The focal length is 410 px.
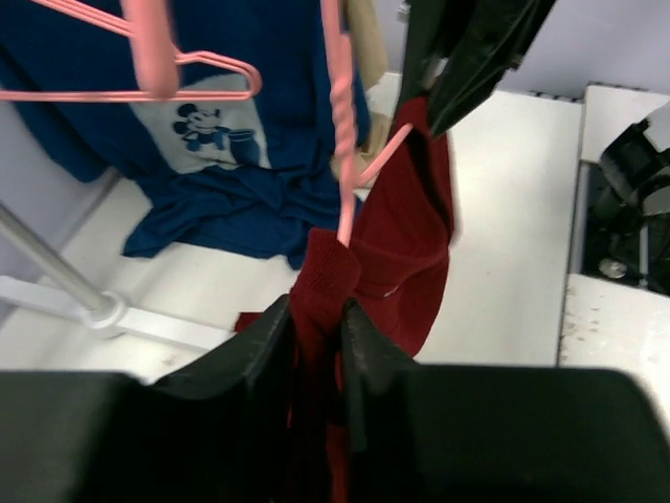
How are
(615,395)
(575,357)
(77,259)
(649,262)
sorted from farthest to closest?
(77,259) → (649,262) → (575,357) → (615,395)

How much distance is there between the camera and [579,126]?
660 millimetres

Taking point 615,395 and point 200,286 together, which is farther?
point 200,286

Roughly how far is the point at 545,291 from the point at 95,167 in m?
0.67

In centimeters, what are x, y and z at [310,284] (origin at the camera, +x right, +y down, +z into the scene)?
(-0.6, 0.8, 12.4)

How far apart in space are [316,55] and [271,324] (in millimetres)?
502

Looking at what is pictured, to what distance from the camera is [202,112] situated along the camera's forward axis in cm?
59.0

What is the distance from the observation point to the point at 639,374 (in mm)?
454

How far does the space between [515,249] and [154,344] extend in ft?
1.63

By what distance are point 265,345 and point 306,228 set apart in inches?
19.33

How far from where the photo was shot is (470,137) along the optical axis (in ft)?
2.19

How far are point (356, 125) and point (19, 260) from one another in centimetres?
53.3

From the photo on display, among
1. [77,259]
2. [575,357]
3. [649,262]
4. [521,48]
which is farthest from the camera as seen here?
[77,259]

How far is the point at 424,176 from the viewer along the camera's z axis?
8.92 inches

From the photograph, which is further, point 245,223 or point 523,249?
point 245,223

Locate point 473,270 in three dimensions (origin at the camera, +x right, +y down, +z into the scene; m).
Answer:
(0.189, 0.017, 0.542)

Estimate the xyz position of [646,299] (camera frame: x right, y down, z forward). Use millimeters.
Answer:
(389, 51, 499)

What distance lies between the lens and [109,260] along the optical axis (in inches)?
23.79

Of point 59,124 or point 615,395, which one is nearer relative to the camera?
point 615,395

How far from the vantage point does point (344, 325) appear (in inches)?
4.60

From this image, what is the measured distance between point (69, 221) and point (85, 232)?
0.110 ft

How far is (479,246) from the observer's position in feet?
1.84

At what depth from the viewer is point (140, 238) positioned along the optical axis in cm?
59.5
